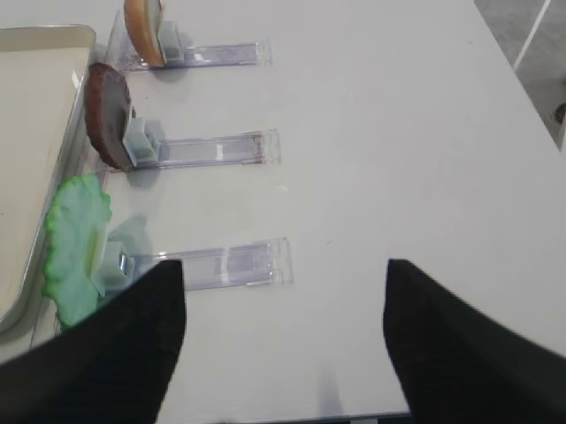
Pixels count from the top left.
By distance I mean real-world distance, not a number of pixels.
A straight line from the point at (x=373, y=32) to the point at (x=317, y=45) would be 7.3cm long.
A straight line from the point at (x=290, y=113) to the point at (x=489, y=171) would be 20.3cm long.
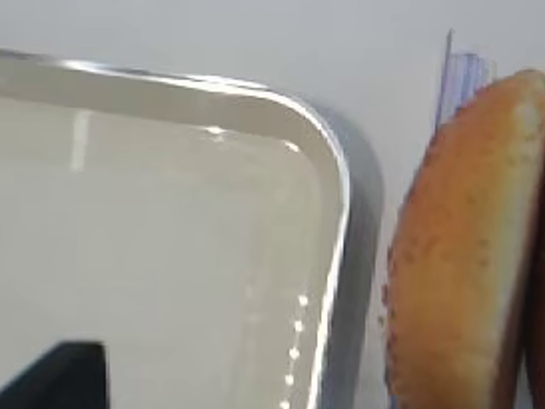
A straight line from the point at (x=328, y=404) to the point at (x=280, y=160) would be 7.3cm long.
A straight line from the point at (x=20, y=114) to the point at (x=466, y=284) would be 17.3cm long.
